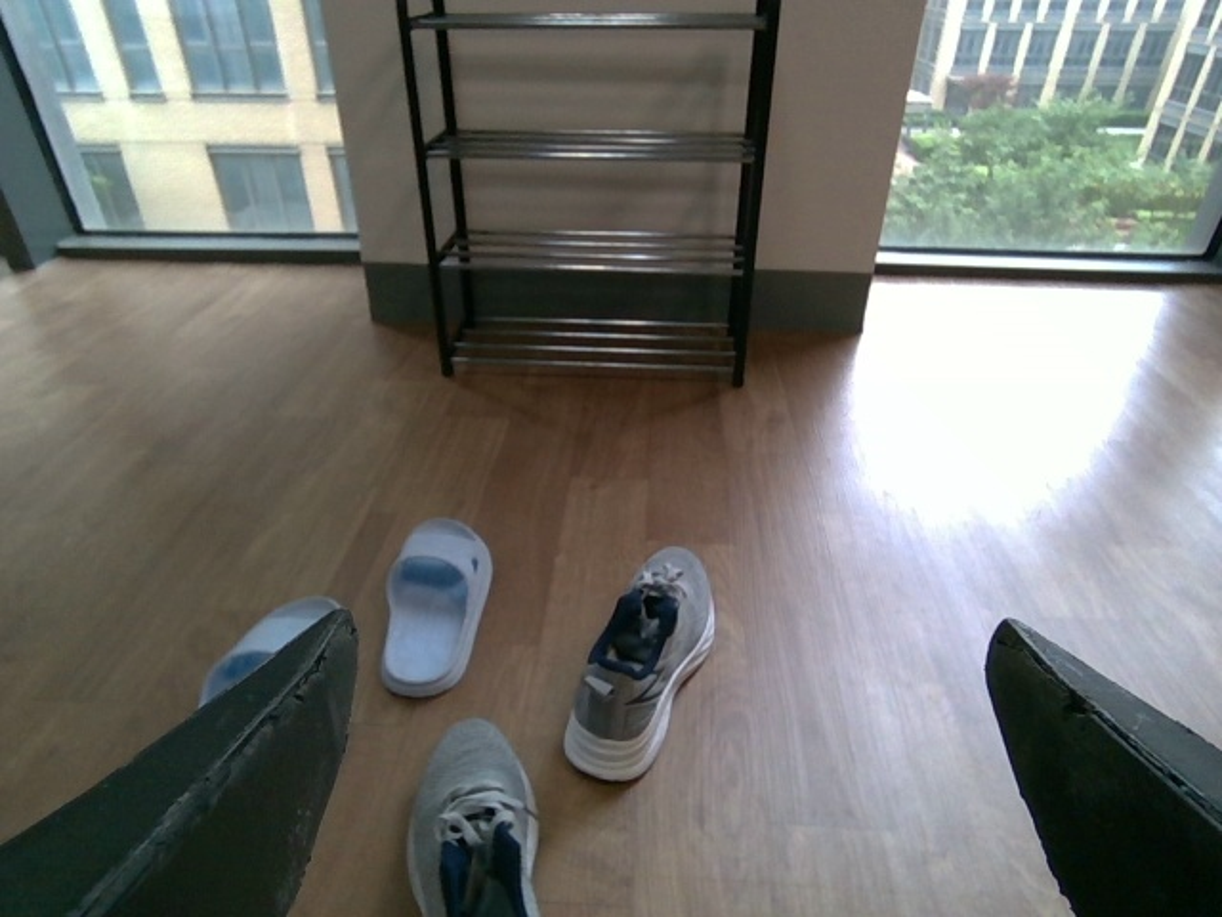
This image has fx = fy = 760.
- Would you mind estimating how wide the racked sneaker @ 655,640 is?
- About 84 mm
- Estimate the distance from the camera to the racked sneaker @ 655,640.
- About 665 mm
